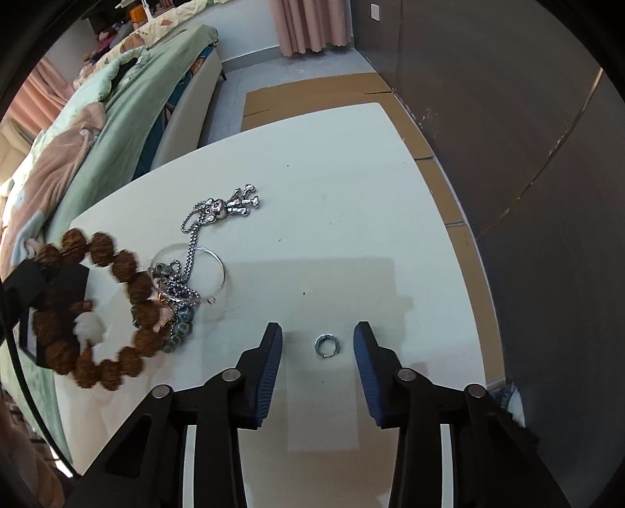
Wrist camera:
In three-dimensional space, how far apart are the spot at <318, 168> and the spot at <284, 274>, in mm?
Approximately 83 millimeters
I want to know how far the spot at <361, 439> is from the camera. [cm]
Approximately 10.7 centimeters
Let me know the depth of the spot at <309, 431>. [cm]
Approximately 11.3 centimeters
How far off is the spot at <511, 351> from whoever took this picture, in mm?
Approximately 438 millimeters
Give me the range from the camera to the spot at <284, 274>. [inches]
Approximately 5.7 inches
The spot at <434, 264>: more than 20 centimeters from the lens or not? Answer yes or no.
No
